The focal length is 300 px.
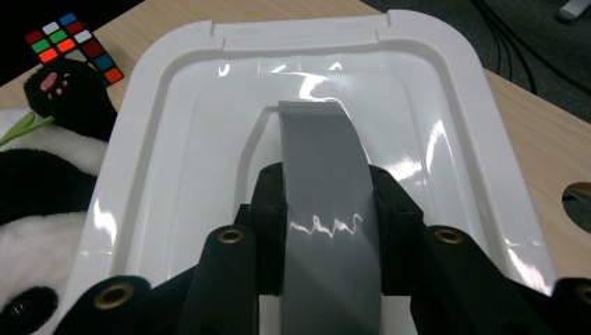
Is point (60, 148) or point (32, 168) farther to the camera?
point (60, 148)

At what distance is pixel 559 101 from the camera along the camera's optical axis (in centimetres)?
106.8

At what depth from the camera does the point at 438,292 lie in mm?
63

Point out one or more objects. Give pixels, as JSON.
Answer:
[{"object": "white lid", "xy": [174, 140]}]

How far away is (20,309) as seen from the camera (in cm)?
16.1

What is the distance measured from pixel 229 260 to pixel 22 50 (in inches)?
19.63

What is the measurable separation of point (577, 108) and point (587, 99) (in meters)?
0.06

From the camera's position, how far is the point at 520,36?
1206mm

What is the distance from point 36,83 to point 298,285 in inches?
8.86

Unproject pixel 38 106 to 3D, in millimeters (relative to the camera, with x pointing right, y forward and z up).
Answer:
(-167, 196, 40)

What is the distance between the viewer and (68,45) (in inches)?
11.77

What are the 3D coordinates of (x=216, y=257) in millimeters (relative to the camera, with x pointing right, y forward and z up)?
(-17, 65, -19)

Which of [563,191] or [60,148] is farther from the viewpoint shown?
[563,191]

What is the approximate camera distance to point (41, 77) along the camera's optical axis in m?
0.20

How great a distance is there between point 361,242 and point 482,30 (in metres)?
1.50

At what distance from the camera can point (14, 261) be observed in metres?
0.16

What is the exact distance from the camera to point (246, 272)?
6.0 centimetres

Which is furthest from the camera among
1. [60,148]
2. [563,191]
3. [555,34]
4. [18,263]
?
[555,34]
